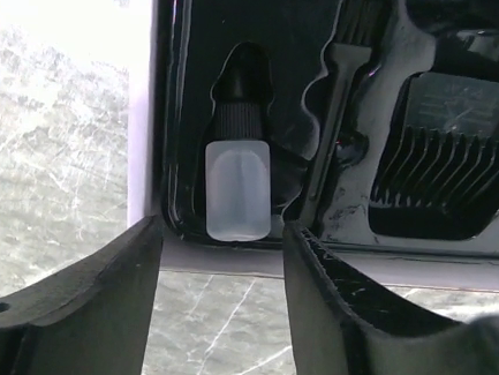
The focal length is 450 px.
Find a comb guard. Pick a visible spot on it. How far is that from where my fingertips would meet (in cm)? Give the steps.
Where the fingertips would meet: at (221, 228), depth ~ 14.9 cm
Comb guard: at (460, 155), depth ~ 14.8 cm
Ahead = object depth - fingertip depth = 14.8 - 14.9 = -0.1 cm
Right of the fingertips ~ 7.9 cm
Down from the fingertips ~ -2.4 cm
Straight-line distance = sqrt(ahead**2 + right**2 + down**2) = sqrt((-0.1)**2 + 7.9**2 + (-2.4)**2) = 8.3 cm
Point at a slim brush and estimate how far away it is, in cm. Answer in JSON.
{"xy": [338, 115], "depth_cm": 13.8}
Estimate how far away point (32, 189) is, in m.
0.210
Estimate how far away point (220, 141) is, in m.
0.133
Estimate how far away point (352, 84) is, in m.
0.133
